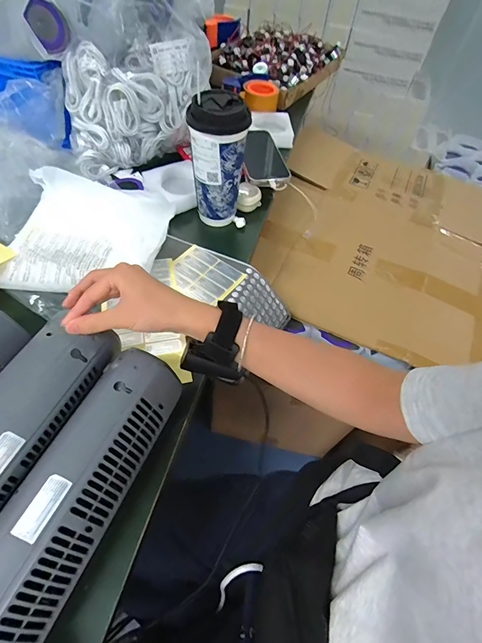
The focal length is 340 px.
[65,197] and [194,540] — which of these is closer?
[194,540]

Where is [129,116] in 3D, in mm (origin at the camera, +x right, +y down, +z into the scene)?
(-183, -336, 564)

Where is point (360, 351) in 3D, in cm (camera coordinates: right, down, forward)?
(20.6, 5.2, 59.4)

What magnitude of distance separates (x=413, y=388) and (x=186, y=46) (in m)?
0.60

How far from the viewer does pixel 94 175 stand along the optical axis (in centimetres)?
62.0

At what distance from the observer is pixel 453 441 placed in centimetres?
26.7

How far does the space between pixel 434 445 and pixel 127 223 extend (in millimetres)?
468

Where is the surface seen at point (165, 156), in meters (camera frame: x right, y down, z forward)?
(-0.151, -0.330, 0.687)

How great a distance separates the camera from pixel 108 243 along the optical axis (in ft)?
1.59

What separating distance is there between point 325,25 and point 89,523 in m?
1.80

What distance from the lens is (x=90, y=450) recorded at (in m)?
0.30

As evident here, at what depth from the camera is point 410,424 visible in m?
0.30

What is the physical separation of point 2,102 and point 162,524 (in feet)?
2.23

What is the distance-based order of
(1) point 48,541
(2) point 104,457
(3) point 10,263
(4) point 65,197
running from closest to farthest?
(1) point 48,541 → (2) point 104,457 → (3) point 10,263 → (4) point 65,197

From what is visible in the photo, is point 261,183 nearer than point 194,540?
No

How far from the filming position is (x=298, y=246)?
699mm

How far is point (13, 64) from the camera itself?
22.02 inches

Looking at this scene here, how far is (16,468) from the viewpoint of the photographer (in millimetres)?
300

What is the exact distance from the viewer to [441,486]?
0.24m

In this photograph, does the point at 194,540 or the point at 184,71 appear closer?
the point at 194,540

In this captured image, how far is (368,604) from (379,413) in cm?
16.7

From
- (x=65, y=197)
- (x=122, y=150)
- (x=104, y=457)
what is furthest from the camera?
(x=122, y=150)

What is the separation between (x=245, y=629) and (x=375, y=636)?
185mm
